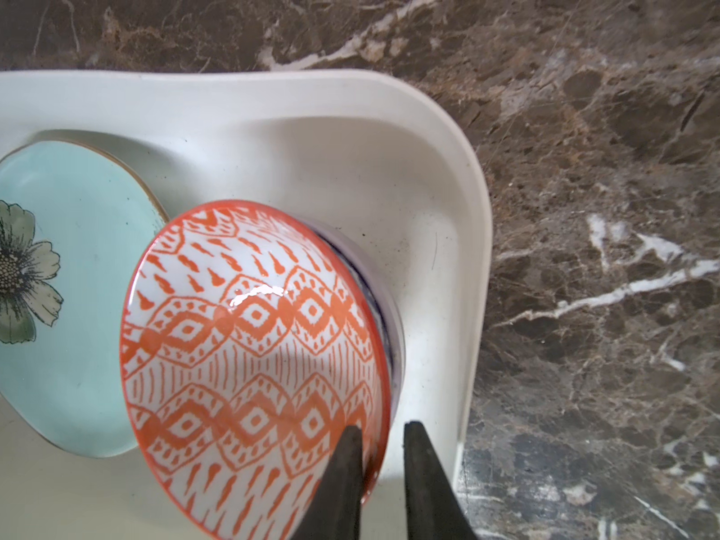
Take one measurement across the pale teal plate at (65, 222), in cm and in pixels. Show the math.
Physical size ~ 19.4 cm
Edge pixels: (36, 430), (76, 144)
Size in the image = sqrt((76 - 36)**2 + (430 - 144)**2) = 289 px
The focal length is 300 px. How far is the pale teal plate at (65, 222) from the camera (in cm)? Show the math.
Depth = focal length * physical size / size in the image = 300 * 19.4 / 289 = 20.1 cm
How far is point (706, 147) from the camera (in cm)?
14.1
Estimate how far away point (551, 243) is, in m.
0.16
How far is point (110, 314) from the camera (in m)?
0.21
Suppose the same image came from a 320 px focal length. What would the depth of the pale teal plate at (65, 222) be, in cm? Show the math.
Depth = focal length * physical size / size in the image = 320 * 19.4 / 289 = 21.5 cm
